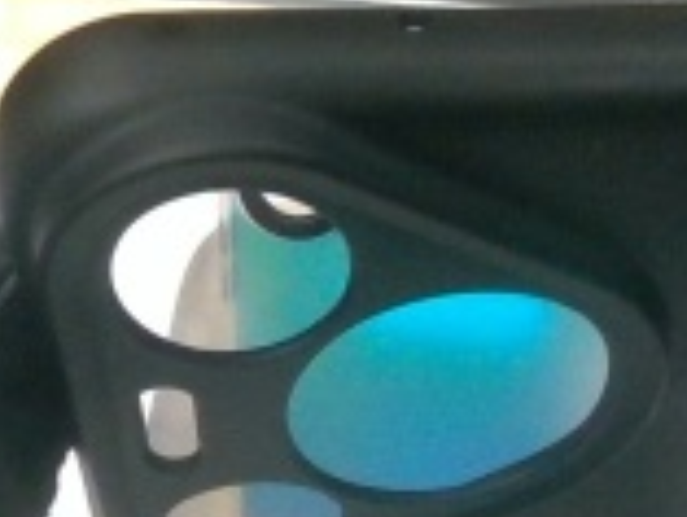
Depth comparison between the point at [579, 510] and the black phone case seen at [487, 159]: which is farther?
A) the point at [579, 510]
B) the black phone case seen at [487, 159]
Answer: A) the point at [579, 510]
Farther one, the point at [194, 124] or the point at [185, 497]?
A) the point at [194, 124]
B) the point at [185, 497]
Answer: B) the point at [185, 497]
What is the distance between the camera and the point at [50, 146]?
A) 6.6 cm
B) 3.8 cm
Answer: A) 6.6 cm
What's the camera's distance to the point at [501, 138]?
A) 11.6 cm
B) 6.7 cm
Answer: B) 6.7 cm
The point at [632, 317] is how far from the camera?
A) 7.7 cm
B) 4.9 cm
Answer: A) 7.7 cm
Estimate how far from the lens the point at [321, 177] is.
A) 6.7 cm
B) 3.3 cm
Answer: A) 6.7 cm
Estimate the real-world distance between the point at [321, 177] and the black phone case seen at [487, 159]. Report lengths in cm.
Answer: 1.2 cm
